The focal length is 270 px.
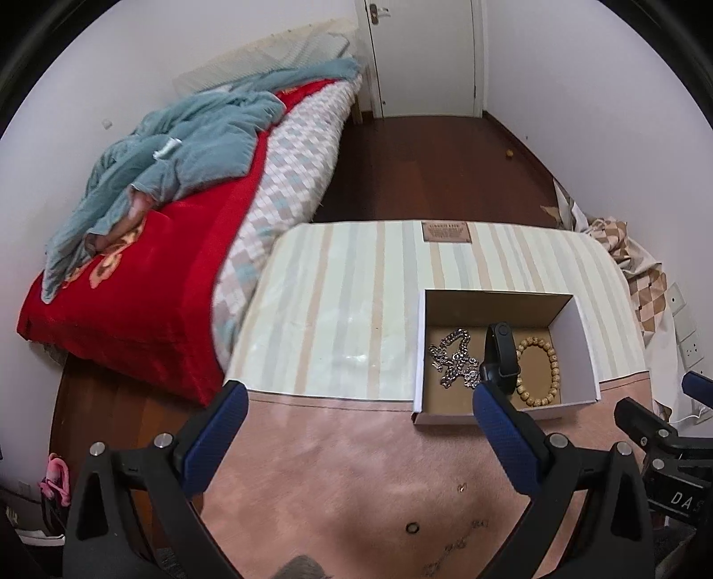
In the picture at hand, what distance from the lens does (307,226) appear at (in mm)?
454

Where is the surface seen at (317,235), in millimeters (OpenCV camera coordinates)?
(-67, -109, 431)

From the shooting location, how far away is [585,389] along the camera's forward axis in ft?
0.629

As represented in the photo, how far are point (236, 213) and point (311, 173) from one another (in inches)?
8.73

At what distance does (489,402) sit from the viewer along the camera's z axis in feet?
0.295

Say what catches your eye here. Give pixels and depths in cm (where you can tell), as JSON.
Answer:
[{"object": "thin chain", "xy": [450, 550]}, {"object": "wooden bead bracelet", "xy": [539, 372]}, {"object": "black wristband", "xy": [501, 352], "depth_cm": 23.5}, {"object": "open cardboard box", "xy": [575, 330], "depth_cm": 22.5}, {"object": "silver chain", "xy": [455, 359]}, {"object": "small dark ring", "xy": [412, 527]}]

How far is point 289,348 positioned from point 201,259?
0.199m

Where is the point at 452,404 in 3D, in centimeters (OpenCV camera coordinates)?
(9.9, 10.7, 26.4)

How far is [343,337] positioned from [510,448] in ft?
0.878

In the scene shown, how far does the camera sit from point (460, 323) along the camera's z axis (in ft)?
0.998

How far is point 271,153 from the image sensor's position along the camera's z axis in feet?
1.953

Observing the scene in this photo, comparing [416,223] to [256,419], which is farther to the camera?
[416,223]

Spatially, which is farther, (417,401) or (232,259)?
(232,259)

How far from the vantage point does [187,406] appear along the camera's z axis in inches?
29.71

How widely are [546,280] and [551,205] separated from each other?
1.137 m

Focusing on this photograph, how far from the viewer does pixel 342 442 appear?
0.259 meters

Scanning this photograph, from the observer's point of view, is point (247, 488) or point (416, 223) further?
point (416, 223)

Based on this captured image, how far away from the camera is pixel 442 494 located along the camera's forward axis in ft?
0.697
